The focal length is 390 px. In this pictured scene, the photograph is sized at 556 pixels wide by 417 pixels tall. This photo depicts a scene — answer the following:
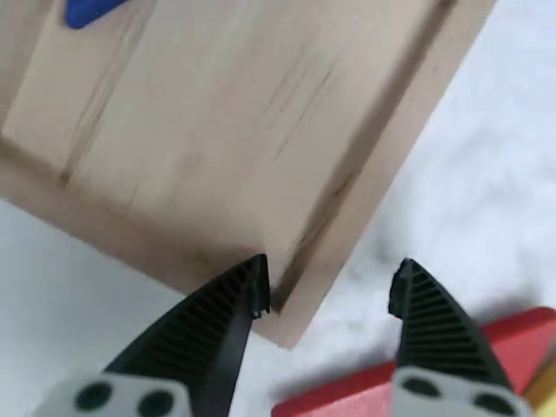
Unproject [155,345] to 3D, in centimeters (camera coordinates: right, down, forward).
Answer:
(-2.9, 3.0, 8.8)

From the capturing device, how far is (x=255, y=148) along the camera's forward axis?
4.63 inches

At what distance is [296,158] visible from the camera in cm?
11.8

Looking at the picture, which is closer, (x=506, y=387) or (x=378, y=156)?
(x=506, y=387)

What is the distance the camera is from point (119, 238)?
12.2 cm

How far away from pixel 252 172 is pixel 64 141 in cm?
5.7

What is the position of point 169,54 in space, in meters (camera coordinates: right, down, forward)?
(-0.034, -0.044, 0.113)

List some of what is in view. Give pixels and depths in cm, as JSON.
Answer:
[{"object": "square wooden tray", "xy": [391, 156], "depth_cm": 11.5}, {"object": "bench", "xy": [495, 192], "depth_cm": 12.2}]

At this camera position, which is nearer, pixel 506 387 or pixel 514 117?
pixel 506 387

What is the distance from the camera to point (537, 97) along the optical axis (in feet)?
0.384

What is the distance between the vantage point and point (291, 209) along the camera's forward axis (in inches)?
4.78

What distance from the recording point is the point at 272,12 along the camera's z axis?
11.1 cm

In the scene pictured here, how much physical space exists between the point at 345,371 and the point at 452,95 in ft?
0.312

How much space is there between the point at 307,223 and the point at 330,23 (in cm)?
5.9

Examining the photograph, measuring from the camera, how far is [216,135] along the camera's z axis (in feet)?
0.384

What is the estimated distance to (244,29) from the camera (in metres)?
0.112

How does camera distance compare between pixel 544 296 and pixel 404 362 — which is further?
pixel 544 296
